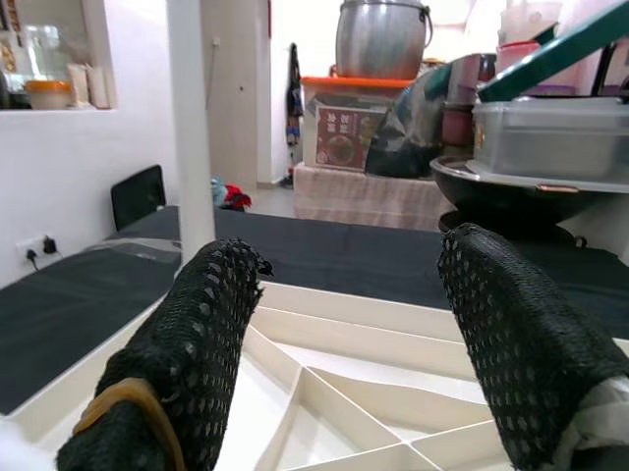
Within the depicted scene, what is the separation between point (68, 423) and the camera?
0.275 m

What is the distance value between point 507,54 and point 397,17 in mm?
298

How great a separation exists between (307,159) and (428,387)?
90.0 centimetres

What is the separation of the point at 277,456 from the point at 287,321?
12.9 centimetres

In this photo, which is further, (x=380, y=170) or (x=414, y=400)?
(x=380, y=170)

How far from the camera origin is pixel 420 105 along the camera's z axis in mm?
1009

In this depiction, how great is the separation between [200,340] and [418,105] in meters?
1.045

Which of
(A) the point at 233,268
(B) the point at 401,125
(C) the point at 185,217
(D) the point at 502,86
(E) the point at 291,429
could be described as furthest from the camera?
(B) the point at 401,125

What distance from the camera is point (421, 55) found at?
1.076 meters

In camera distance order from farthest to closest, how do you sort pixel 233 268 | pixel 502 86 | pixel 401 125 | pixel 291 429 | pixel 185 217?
pixel 401 125 → pixel 502 86 → pixel 185 217 → pixel 291 429 → pixel 233 268

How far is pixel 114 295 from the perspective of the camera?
464mm

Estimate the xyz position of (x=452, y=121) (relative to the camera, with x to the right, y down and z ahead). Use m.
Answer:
(0.368, -0.285, 1.017)

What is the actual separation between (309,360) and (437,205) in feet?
2.648

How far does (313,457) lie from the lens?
260mm

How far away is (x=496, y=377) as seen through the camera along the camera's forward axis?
0.236 feet

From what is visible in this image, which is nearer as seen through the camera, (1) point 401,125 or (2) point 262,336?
(2) point 262,336

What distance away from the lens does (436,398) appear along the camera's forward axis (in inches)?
11.34

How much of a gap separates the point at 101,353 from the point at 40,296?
21.3 centimetres

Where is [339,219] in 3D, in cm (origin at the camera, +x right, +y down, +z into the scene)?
(8.4, -3.4, 115.5)

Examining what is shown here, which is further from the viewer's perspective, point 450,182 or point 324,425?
point 450,182

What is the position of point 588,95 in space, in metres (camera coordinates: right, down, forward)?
(0.509, -0.248, 0.715)

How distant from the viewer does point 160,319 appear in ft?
0.217

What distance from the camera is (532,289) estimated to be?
0.219 ft
